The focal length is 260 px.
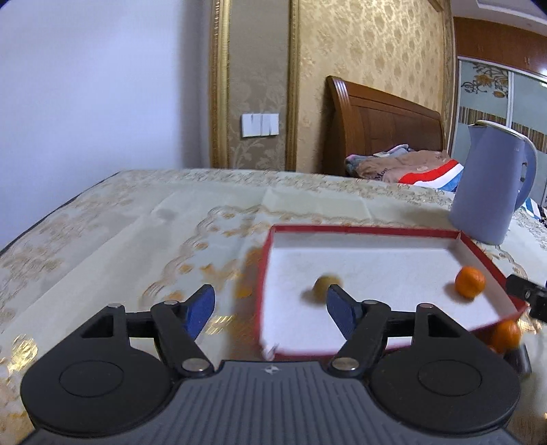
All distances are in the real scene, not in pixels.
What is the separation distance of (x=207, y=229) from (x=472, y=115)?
3727 mm

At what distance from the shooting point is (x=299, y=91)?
106.5 cm

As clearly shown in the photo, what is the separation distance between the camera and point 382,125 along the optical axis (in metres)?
1.37

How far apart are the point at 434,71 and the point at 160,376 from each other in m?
2.85

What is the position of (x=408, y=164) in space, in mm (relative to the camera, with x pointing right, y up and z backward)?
(767, 354, -1252)

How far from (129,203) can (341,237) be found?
420 mm

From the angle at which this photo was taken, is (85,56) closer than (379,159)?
Yes

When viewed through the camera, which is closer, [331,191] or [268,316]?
[268,316]

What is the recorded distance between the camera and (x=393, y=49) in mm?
1336

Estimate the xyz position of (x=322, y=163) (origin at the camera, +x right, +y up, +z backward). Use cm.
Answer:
(27.6, 34.4, -131.9)

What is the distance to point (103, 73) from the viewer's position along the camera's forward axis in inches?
23.73

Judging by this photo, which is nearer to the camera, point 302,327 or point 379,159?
point 302,327

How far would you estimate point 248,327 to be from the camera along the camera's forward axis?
0.751ft

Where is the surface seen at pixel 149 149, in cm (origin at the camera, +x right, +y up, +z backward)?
(-44.1, 28.6, -83.0)

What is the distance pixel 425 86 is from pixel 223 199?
7.593ft

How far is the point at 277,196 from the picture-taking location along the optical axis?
522 mm

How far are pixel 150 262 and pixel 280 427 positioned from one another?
31.4 cm

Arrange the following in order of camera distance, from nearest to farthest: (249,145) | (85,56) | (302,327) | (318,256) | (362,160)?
(302,327) < (318,256) < (85,56) < (249,145) < (362,160)

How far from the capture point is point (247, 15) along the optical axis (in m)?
0.73

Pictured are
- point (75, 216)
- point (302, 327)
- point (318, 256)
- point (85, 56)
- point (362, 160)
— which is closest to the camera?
point (302, 327)

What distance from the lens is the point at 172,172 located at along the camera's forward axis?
0.67 metres

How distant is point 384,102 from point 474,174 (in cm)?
123.4

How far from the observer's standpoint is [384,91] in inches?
56.51
